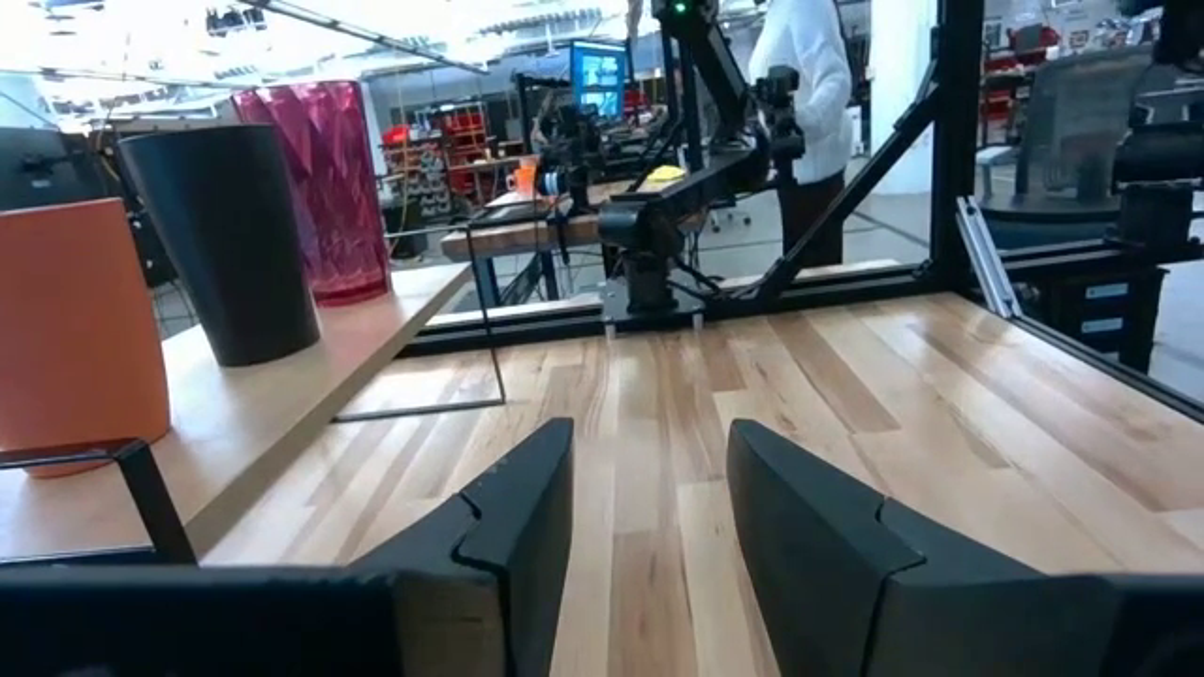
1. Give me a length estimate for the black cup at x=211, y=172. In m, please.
About 0.126m.
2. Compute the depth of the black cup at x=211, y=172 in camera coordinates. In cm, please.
30.8cm, roughly.
